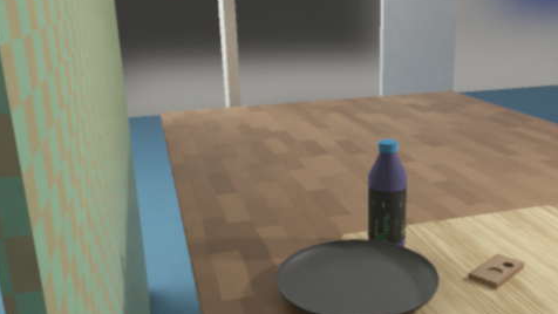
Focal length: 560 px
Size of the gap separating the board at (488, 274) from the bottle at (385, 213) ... 12 cm
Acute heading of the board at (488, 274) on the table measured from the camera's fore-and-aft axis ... 49 deg
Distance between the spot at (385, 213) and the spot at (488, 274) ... 17 cm
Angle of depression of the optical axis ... 16 deg
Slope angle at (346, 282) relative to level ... 0 deg
